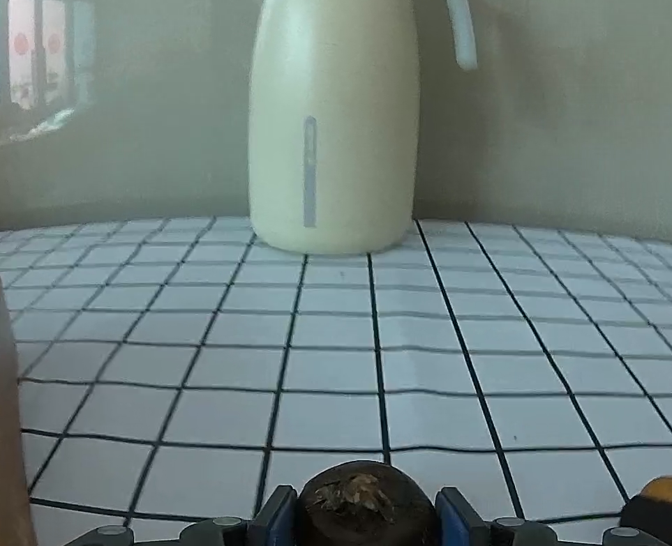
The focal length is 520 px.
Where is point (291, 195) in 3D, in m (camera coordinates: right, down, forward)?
(-0.033, -0.057, 0.377)

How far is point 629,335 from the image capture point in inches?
11.47

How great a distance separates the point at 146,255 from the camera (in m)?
0.400

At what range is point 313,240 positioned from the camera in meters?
0.385

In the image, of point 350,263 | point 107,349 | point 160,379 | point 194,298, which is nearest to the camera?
point 160,379

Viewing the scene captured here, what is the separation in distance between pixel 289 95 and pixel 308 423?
0.784 feet

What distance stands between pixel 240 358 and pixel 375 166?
0.600 feet

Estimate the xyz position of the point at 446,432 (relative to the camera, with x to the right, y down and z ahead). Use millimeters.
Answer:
(46, 66, 207)

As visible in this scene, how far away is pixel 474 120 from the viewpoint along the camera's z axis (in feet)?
1.585

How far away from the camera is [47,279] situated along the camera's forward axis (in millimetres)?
362

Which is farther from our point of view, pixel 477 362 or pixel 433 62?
pixel 433 62

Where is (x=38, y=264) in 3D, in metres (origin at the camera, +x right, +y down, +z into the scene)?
(-0.254, -0.018, 0.394)

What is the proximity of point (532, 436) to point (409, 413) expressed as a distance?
0.055 m

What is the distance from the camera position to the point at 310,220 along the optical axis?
1.243 feet

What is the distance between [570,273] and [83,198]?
0.487 meters

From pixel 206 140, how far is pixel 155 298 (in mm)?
226

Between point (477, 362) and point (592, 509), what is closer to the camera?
point (592, 509)

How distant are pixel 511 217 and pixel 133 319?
0.382 metres

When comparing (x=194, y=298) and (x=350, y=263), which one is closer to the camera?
(x=194, y=298)

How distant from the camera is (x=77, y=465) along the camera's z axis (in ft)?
0.600

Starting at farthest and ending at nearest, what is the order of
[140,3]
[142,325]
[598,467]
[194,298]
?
1. [140,3]
2. [194,298]
3. [142,325]
4. [598,467]

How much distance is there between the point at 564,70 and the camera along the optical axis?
1.505 feet

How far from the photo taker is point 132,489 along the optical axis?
0.173 meters
